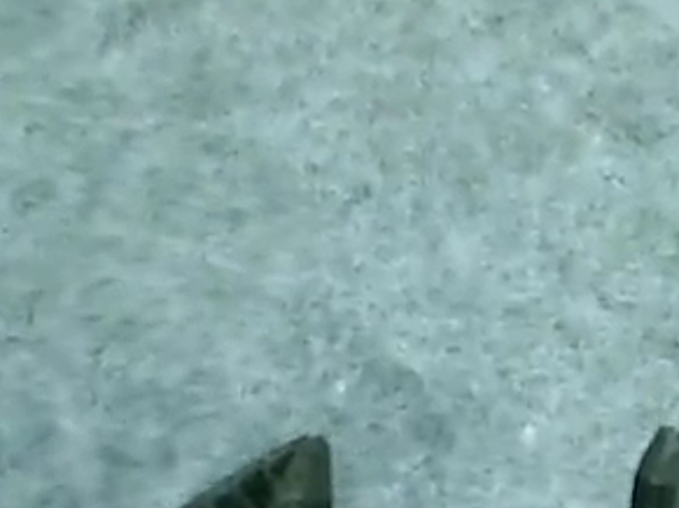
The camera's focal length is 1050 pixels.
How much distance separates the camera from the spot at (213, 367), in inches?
6.3 in
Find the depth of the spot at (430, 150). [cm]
17.0 cm
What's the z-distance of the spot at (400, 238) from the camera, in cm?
16.6 cm
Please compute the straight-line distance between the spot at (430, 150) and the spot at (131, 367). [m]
0.058 m
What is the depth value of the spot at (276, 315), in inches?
6.4 in
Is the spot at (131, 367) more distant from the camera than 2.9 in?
Yes
